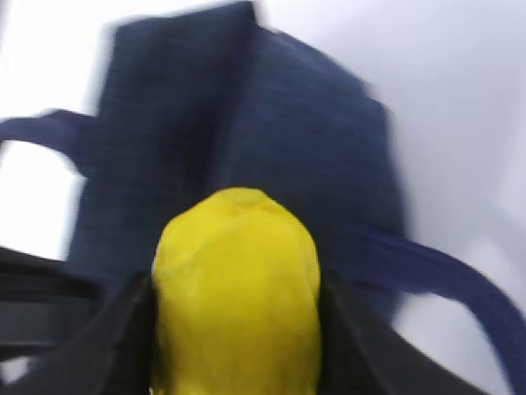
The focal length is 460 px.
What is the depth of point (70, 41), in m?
0.529
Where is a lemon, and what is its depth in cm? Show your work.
Position in the image: (235, 318)
Edges: (157, 317), (319, 317)
Span in the image = 319 - 157 = 162 px
Real span ≈ 3.6 cm
Depth = focal length × real span / span in the image = 460 × 3.6 / 162 = 10.2 cm
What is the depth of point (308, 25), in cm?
32.9
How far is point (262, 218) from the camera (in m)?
0.105
